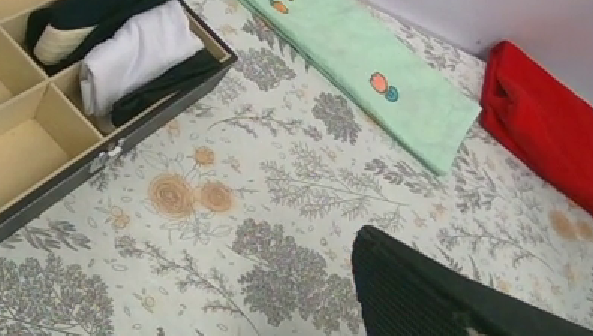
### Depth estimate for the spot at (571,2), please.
around 87.7 cm

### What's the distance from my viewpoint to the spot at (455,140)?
around 75.4 cm

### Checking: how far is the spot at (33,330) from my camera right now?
around 38.8 cm

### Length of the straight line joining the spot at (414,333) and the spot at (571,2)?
around 85.5 cm

